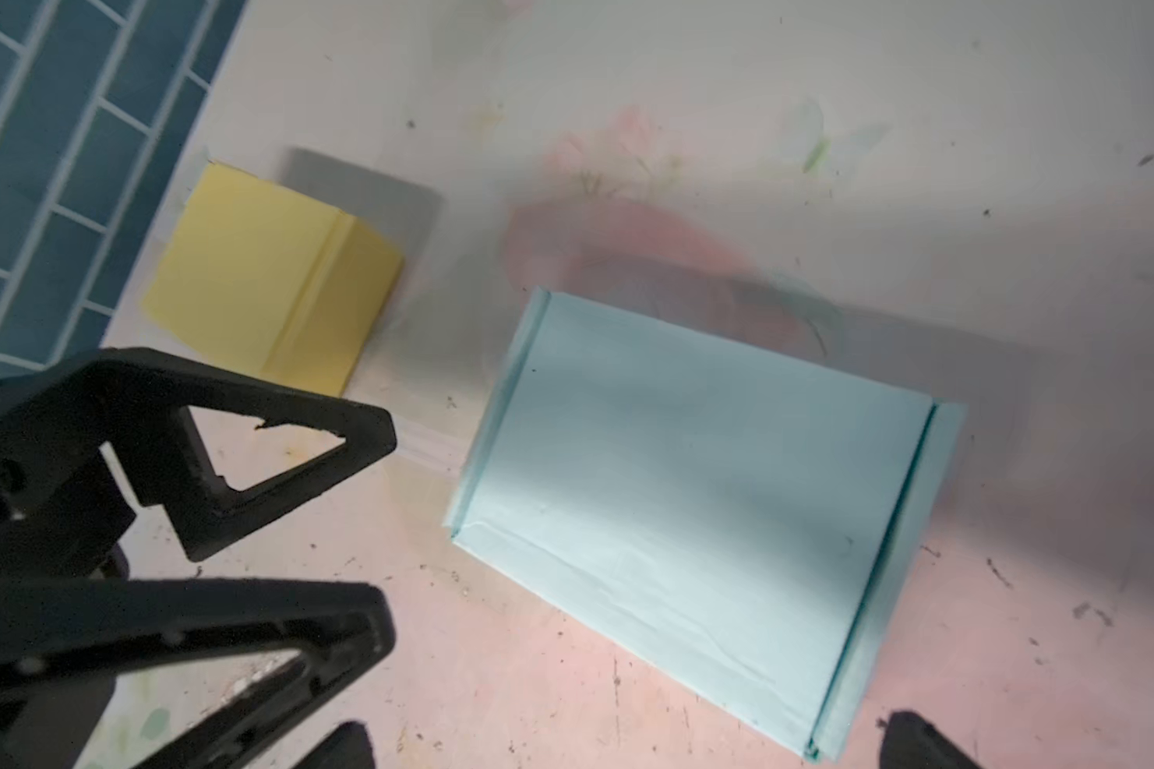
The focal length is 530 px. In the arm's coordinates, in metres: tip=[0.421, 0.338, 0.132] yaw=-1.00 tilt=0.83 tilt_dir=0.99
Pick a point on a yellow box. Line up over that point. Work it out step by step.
Yellow box: pixel (277, 274)
Spot straight below the gripper: (717, 686)
Gap right in the image ≈ -0.231 m
Gap up in the image ≈ 0.186 m
Image right, in the arm's axes = (cos(yaw), sin(yaw)) = (cos(-1.00), sin(-1.00)) = (0.540, -0.841)
Image up, in the arm's axes = (-sin(yaw), cos(yaw)) = (0.841, 0.540)
Move = gap right * image right + gap up * image up = -0.231 * (0.540, -0.841) + 0.186 * (0.841, 0.540) = (0.032, 0.295) m
Target = tip + move = (0.421, 0.338) + (0.032, 0.295) = (0.453, 0.633) m
Distance to move = sqrt(0.032^2 + 0.295^2) = 0.297 m
Lined up to begin with (within 0.02 m)? 0.297 >= 0.02, so no
